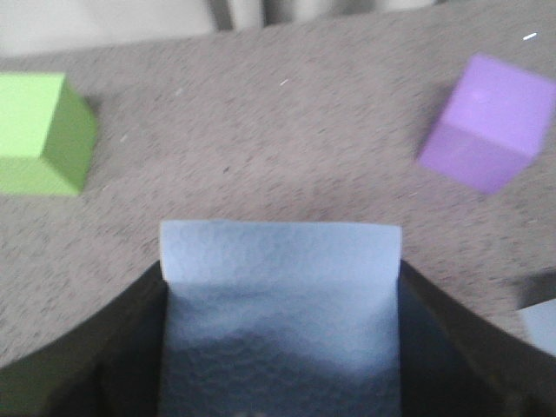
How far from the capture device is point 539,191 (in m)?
0.316

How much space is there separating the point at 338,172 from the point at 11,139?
22.1cm

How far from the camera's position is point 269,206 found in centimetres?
31.4

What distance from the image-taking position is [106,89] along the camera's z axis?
1.173ft

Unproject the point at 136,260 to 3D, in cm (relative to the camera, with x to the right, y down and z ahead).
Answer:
(-9.9, 5.0, 29.9)

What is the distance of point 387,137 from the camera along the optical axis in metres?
0.336

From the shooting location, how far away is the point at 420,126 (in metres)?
0.339

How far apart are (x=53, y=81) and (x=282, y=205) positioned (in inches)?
6.97

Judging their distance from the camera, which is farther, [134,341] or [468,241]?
[468,241]

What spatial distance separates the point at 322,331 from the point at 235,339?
0.020m

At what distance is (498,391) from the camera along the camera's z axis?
0.062m

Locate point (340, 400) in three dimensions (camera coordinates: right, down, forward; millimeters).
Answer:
(14, 48, 97)

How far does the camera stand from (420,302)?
0.090 meters

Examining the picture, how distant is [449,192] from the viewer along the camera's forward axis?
12.46 inches

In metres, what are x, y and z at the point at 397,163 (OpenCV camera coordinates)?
(0.091, -0.019, 0.326)

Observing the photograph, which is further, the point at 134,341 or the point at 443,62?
the point at 443,62

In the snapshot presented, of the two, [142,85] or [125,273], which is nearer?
[125,273]

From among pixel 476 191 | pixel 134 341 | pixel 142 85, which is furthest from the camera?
pixel 142 85

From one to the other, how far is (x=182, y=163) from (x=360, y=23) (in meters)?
0.203

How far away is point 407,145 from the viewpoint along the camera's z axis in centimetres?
33.3

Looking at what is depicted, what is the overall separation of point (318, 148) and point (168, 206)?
122 mm

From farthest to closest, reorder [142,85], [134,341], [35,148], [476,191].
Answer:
[142,85] > [476,191] > [35,148] > [134,341]

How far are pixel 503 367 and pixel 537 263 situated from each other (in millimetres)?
269
